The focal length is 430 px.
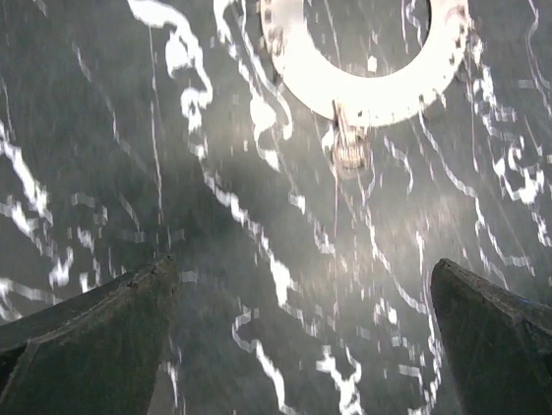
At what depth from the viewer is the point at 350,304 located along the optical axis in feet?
0.954

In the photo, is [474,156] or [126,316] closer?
[126,316]

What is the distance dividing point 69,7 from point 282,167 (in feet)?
0.507

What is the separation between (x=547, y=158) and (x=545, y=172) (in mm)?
11

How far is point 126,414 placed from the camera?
111 mm

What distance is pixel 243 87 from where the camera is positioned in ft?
0.886

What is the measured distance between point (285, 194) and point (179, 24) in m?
0.122

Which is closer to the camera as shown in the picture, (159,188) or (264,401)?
(159,188)

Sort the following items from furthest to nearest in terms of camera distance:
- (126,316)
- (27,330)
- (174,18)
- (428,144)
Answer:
(428,144), (174,18), (126,316), (27,330)

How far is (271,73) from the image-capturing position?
0.888 feet

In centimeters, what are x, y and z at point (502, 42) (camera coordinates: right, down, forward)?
(15.7, -11.4, 28.3)

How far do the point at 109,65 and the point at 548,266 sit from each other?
0.333 m

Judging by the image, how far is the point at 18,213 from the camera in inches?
10.44

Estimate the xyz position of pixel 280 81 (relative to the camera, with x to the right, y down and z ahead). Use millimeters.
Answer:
(4, -80, 271)

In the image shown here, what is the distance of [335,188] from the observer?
0.925 ft

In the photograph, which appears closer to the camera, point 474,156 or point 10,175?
point 10,175

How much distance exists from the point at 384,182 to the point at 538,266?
0.139m

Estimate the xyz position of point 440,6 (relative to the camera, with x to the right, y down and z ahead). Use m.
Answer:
(0.109, -0.133, 0.275)

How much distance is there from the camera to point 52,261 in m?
0.270

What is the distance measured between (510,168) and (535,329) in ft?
0.814

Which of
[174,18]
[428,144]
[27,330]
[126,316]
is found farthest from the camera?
[428,144]

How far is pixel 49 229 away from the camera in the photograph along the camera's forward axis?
0.879ft

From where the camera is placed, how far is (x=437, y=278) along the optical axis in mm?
142
